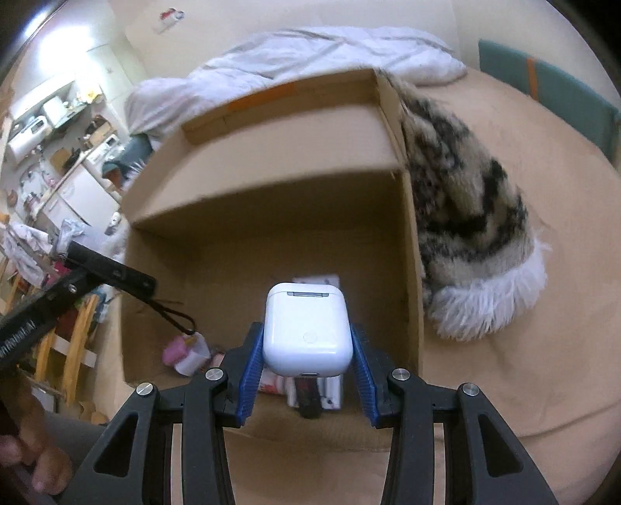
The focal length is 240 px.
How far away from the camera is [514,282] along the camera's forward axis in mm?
156

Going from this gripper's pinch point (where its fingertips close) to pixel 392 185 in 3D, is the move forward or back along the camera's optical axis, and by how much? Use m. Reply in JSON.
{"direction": "forward", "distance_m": 0.024}

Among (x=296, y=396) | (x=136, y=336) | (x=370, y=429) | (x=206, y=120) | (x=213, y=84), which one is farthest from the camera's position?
(x=213, y=84)

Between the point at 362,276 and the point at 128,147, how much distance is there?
0.601 m

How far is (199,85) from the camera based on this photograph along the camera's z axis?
1.266 feet

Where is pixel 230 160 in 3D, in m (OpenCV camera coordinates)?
(-0.076, -0.107, 0.208)

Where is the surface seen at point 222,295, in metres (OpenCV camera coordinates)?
(-0.104, 0.030, 0.274)

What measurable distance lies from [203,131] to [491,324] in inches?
16.61

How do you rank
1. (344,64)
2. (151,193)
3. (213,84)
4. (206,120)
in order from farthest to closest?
(344,64), (213,84), (206,120), (151,193)

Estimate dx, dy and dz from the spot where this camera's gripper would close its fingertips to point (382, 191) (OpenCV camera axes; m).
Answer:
(0.053, -0.093, 0.034)

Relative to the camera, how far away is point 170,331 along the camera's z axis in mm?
262

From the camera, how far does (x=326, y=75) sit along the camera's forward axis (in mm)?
216

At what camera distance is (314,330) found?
4.09 inches

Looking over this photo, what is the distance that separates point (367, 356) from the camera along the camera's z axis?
90 millimetres

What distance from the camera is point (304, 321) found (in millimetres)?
107

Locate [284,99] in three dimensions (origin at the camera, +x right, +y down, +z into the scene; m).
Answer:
(-0.031, -0.216, 0.247)

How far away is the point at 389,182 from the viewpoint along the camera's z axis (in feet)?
0.491

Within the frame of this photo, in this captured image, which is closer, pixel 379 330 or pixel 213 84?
pixel 379 330

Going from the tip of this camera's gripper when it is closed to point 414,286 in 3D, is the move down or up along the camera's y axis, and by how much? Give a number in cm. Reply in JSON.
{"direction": "up", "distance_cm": 2.7}

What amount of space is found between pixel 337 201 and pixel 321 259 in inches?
3.01

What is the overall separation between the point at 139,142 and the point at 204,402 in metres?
0.641

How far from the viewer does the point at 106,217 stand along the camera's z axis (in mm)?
1870

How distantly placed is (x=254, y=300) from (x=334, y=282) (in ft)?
0.316

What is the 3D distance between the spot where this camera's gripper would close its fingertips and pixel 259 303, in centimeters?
13.9

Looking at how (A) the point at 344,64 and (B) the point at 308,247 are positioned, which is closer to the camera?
(B) the point at 308,247

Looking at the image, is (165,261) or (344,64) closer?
(165,261)

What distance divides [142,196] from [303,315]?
258 mm
